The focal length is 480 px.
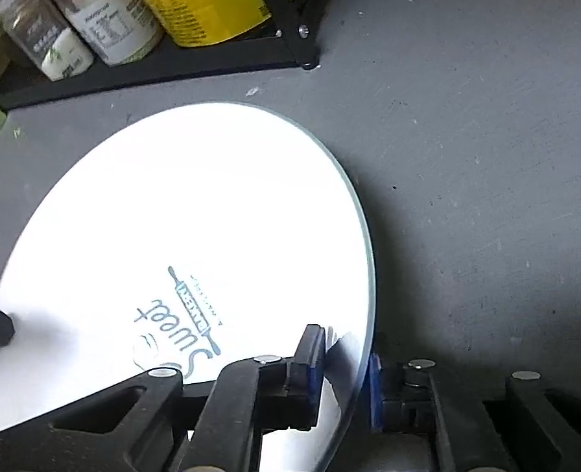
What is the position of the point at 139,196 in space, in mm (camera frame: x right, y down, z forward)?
(-70, -18, 216)

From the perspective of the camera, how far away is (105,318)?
0.707 feet

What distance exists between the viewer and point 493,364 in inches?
6.71

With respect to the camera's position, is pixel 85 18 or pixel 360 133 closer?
pixel 360 133

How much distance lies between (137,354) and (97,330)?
0.02m

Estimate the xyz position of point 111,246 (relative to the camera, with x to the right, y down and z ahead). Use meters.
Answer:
(-0.086, 0.005, 0.220)

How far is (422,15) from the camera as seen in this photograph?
0.845 feet

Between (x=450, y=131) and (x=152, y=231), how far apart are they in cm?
14.9

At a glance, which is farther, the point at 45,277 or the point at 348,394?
the point at 45,277

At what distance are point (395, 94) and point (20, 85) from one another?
378 mm

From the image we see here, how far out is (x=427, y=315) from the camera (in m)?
0.19

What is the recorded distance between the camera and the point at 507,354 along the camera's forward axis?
0.557 feet

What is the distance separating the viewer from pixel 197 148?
19.9 cm

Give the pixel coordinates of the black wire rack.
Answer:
[217,54]

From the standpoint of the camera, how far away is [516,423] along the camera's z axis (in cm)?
7.3

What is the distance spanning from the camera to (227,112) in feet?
0.61

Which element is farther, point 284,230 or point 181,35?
point 181,35

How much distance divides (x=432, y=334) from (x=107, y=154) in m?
0.17
